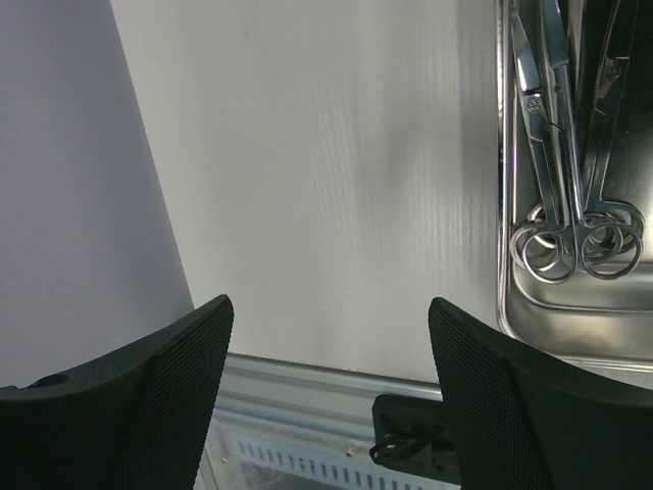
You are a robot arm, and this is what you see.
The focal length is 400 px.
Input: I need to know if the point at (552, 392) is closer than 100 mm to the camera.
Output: Yes
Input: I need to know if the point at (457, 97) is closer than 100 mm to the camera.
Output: No
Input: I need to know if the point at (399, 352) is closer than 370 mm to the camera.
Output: Yes
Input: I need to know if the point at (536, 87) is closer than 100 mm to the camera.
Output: No
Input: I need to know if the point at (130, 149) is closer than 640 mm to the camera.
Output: Yes
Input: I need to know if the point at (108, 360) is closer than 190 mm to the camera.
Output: Yes
